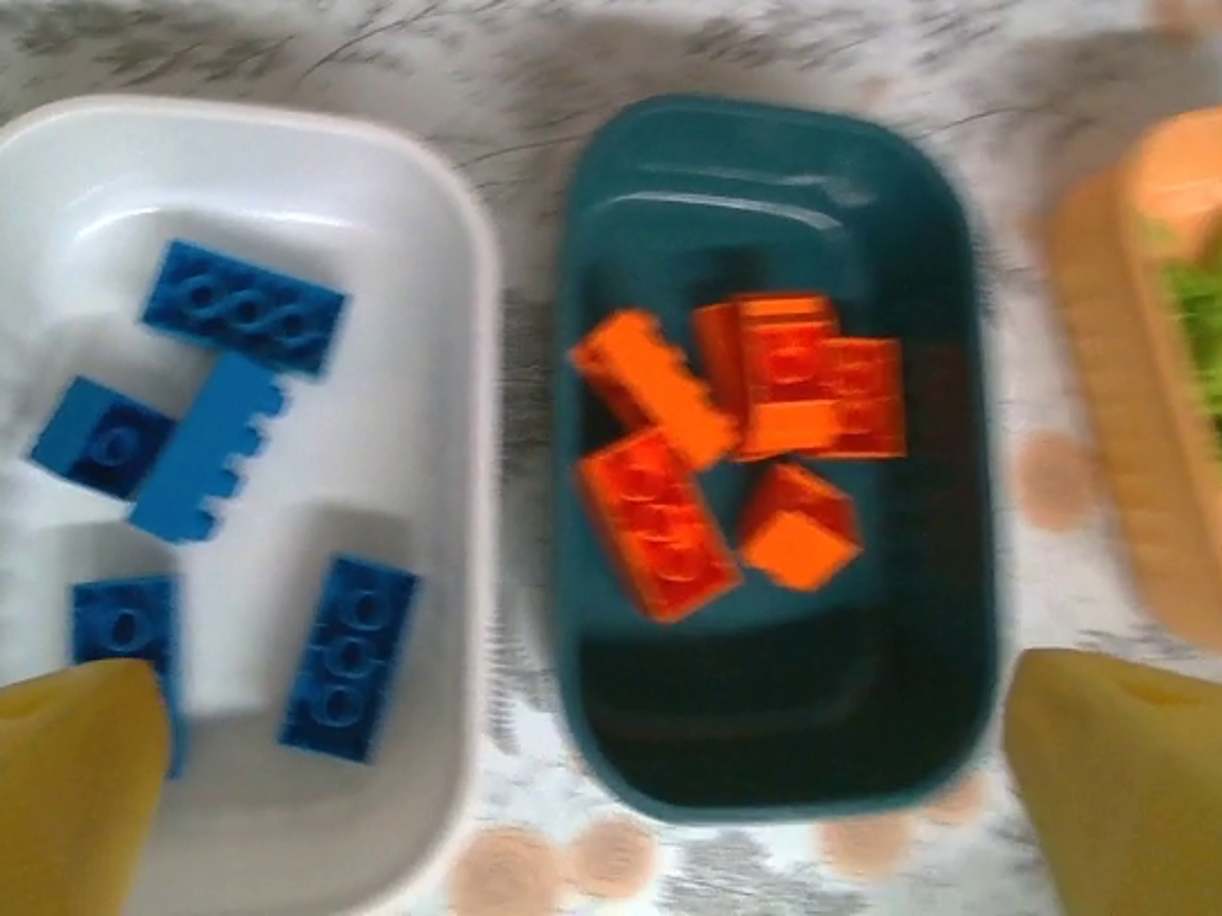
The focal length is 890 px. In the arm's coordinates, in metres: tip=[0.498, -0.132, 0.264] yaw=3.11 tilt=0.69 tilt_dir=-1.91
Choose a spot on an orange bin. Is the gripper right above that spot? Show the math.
Orange bin: pixel (1209, 544)
Spot straight below the gripper: (417, 597)
Error right in the image ~ 0.306 m
Error up in the image ~ 0.014 m
Image right, in the arm's axes = (cos(yaw), sin(yaw)) = (cos(3.11), sin(3.11)) = (-1.000, 0.032)
Image up, in the arm's axes = (-sin(yaw), cos(yaw)) = (-0.032, -1.000)
Move = error right * image right + error up * image up = 0.306 * (-1.000, 0.032) + 0.014 * (-0.032, -1.000) = (-0.306, -0.004) m
Goal = tip + move = (0.498, -0.132) + (-0.306, -0.004) = (0.192, -0.136) m
Distance to move = sqrt((-0.306)**2 + (-0.004)**2) = 0.306 m
Lined up (within 0.02 m)? 0.306 >= 0.02, so no
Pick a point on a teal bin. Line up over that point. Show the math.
Teal bin: pixel (777, 704)
Spot straight below the gripper: (417, 597)
Error right in the image ~ 0.145 m
Error up in the image ~ -0.046 m
Image right, in the arm's axes = (cos(yaw), sin(yaw)) = (cos(3.11), sin(3.11)) = (-1.000, 0.032)
Image up, in the arm's axes = (-sin(yaw), cos(yaw)) = (-0.032, -1.000)
Move = error right * image right + error up * image up = 0.145 * (-1.000, 0.032) + (-0.046) * (-0.032, -1.000) = (-0.144, 0.051) m
Goal = tip + move = (0.498, -0.132) + (-0.144, 0.051) = (0.354, -0.081) m
Distance to move = sqrt((-0.144)**2 + 0.051**2) = 0.153 m
Lined up already (within 0.02 m)? 0.153 >= 0.02, so no
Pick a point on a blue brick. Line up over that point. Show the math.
Blue brick: pixel (352, 659)
Spot straight below the gripper: (417, 597)
Error right in the image ~ -0.020 m
Error up in the image ~ -0.021 m
Image right, in the arm's axes = (cos(yaw), sin(yaw)) = (cos(3.11), sin(3.11)) = (-1.000, 0.032)
Image up, in the arm's axes = (-sin(yaw), cos(yaw)) = (-0.032, -1.000)
Move = error right * image right + error up * image up = -0.020 * (-1.000, 0.032) + (-0.021) * (-0.032, -1.000) = (0.021, 0.020) m
Goal = tip + move = (0.498, -0.132) + (0.021, 0.020) = (0.519, -0.112) m
Distance to move = sqrt(0.021**2 + 0.020**2) = 0.029 m
Lined up already (within 0.02 m)? 0.029 >= 0.02, so no
